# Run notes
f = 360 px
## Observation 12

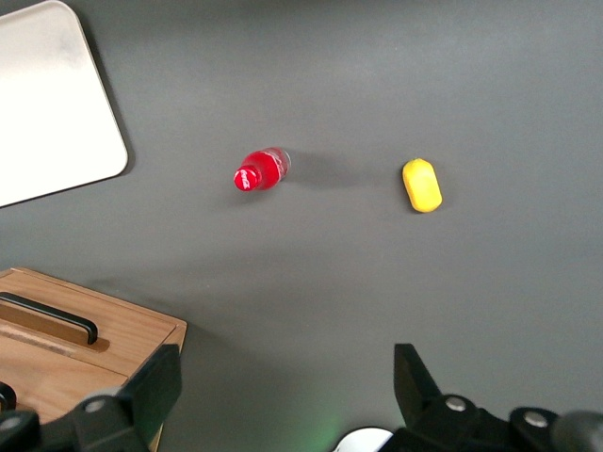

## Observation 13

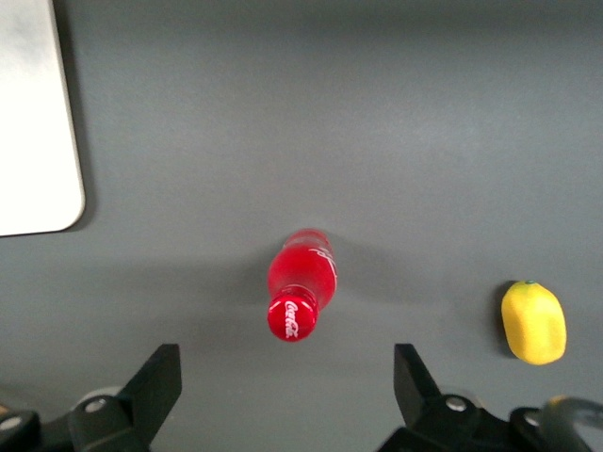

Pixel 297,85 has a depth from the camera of thirty-six centimetres.
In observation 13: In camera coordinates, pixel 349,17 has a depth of thirty-five centimetres.
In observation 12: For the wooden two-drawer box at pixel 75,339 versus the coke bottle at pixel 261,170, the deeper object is the wooden two-drawer box.
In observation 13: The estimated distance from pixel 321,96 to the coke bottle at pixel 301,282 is twenty-one centimetres.
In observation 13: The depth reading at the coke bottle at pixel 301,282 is twenty-two centimetres.
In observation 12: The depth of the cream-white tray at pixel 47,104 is fifty-eight centimetres.
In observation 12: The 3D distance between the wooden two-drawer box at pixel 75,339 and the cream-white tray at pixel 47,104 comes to thirty-eight centimetres.
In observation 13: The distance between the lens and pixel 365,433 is forty centimetres.
